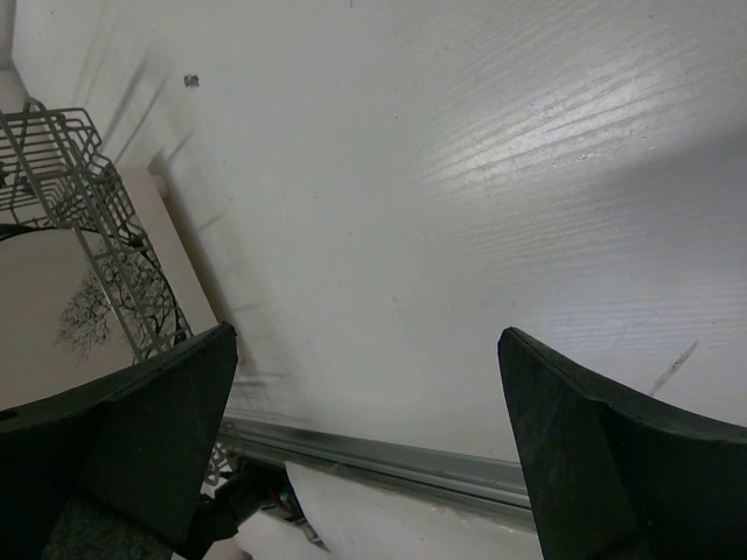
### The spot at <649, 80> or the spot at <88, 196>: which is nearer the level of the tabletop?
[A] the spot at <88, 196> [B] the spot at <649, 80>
B

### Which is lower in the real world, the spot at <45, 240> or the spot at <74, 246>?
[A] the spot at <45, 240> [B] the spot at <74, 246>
B

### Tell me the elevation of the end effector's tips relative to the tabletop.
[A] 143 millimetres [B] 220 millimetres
A

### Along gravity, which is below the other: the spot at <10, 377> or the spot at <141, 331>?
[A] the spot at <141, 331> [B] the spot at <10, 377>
A

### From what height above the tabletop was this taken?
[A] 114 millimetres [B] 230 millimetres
B

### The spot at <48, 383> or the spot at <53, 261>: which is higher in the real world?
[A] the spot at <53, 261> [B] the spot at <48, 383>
B

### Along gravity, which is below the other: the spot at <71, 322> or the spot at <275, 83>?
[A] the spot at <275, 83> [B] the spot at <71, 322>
A

